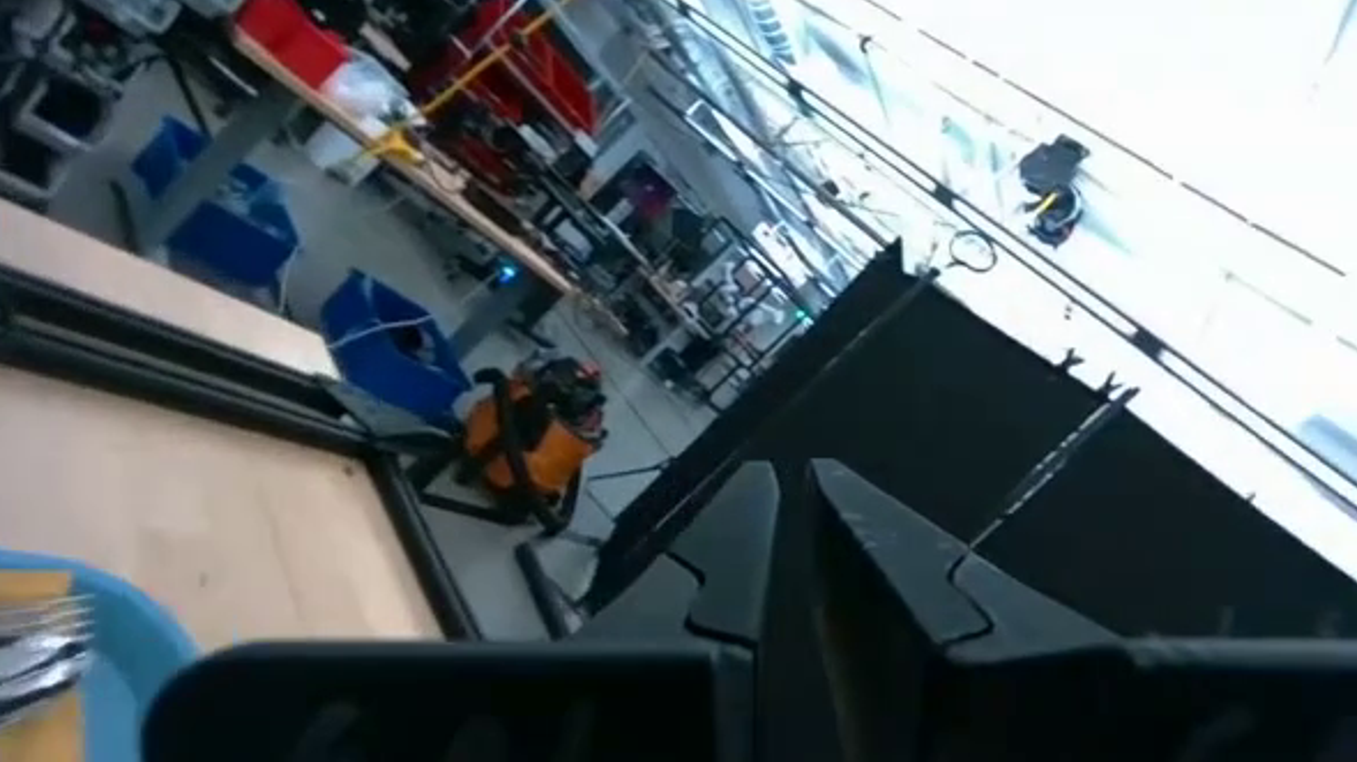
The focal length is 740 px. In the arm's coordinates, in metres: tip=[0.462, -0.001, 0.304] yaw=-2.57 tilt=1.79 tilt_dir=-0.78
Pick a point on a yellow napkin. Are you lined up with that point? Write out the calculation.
Yellow napkin: at (54, 724)
Where the gripper would land if lowered straight down: below the image
Error right in the image ≈ -0.103 m
Error up in the image ≈ 0.171 m
Image right, in the arm's axes = (cos(yaw), sin(yaw)) = (cos(-2.57), sin(-2.57)) = (-0.841, -0.541)
Image up, in the arm's axes = (-sin(yaw), cos(yaw)) = (0.541, -0.841)
Move = error right * image right + error up * image up = -0.103 * (-0.841, -0.541) + 0.171 * (0.541, -0.841) = (0.179, -0.088) m
Goal = tip + move = (0.462, -0.001) + (0.179, -0.088) = (0.641, -0.089) m
Length of the move = sqrt(0.179^2 + (-0.088)^2) = 0.199 m
Lined up (within 0.02 m)? 0.199 >= 0.02, so no
